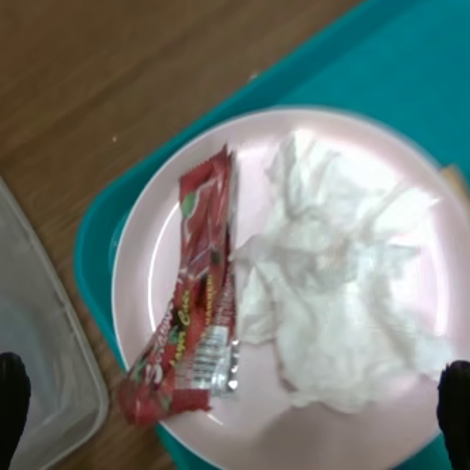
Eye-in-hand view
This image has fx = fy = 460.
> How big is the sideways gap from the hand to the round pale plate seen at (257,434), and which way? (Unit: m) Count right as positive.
0.012
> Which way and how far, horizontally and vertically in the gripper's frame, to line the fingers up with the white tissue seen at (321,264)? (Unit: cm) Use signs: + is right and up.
(4.4, -5.2)
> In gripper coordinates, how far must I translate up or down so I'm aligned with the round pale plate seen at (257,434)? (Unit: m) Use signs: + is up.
-0.128
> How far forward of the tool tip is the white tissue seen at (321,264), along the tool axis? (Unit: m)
0.128
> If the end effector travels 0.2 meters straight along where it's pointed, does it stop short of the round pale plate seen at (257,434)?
nope
